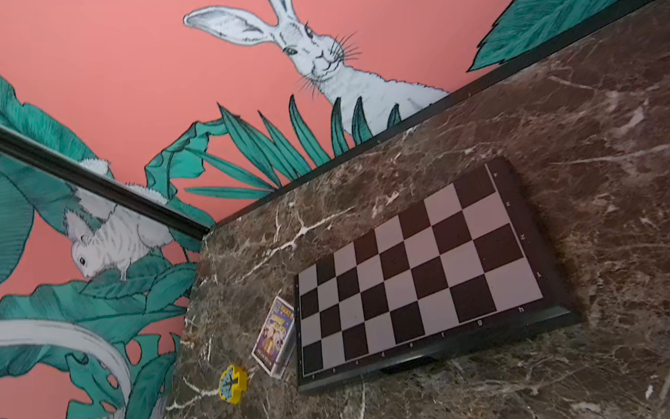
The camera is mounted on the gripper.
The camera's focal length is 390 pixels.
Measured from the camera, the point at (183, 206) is 827 millimeters away.
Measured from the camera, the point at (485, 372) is 365 millimeters away.
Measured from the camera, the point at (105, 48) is 492 millimeters away.
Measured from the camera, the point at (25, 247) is 621 millimeters away.
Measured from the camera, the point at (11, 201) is 624 millimeters away.
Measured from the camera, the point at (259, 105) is 573 millimeters away.
